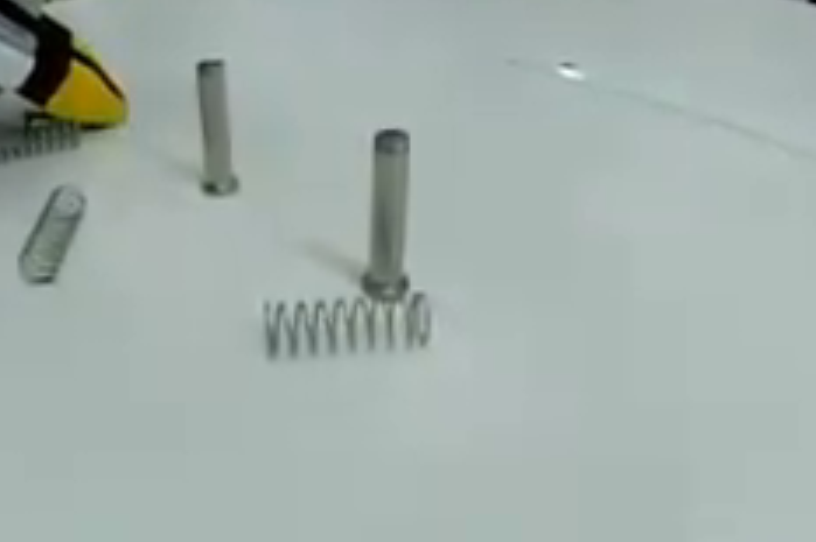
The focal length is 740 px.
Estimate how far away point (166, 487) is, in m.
0.185
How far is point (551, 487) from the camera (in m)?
0.183
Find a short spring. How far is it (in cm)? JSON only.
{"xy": [302, 323], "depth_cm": 24.5}
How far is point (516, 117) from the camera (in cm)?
40.4
